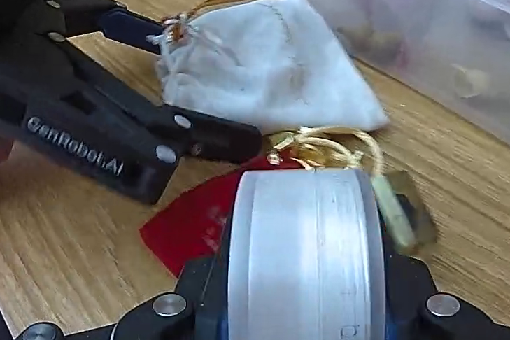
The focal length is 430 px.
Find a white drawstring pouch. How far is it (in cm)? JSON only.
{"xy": [266, 64], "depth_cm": 19.7}
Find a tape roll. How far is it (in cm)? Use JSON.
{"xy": [306, 285], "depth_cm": 8.3}
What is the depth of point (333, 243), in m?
0.09
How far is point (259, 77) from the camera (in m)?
0.19
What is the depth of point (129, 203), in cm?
18.5
